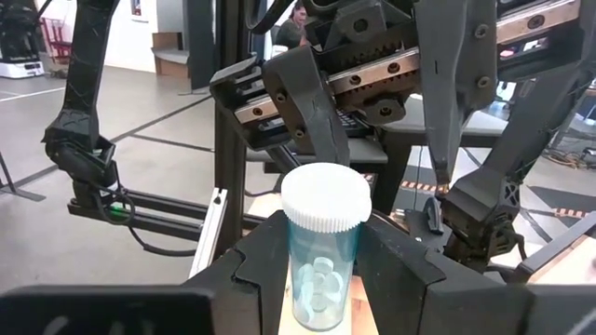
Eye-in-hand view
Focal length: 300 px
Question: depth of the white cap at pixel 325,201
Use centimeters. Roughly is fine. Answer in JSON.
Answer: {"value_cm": 9}

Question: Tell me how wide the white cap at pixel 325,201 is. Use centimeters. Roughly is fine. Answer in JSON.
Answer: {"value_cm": 3}

